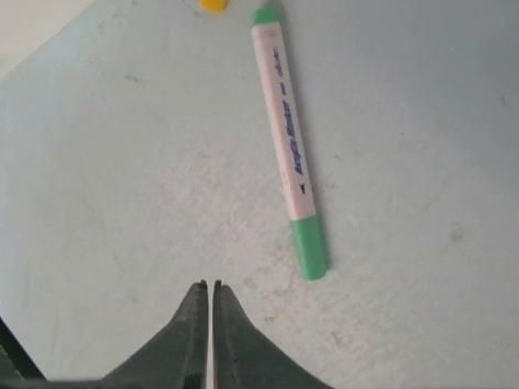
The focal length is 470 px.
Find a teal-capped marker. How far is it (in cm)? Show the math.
Position in the image: (267, 29)
Edge pixels: (262, 8), (315, 278)
Size in pixels = √((315 − 262)² + (278 − 8)²) = 275 px
True size ≈ 12.4 cm
Distance from the camera = focal length × true size / size in pixels = 470 × 12.4 / 275 = 21.2 cm
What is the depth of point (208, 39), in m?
0.227
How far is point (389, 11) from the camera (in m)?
0.182
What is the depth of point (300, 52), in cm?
20.5
